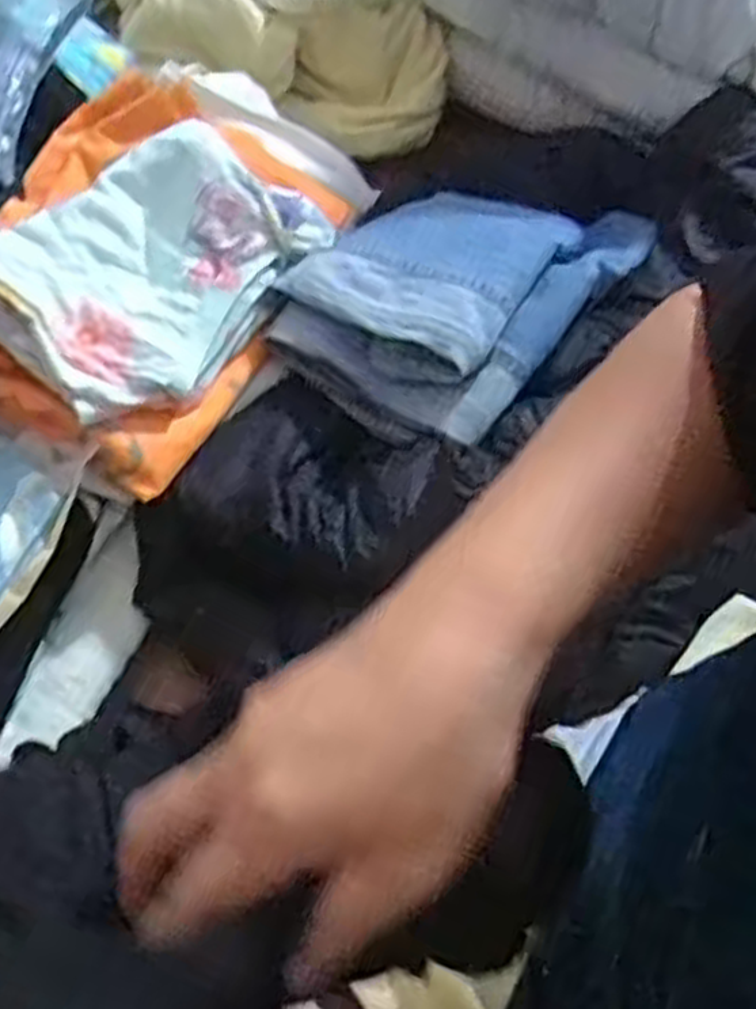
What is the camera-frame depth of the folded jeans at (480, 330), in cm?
73.4
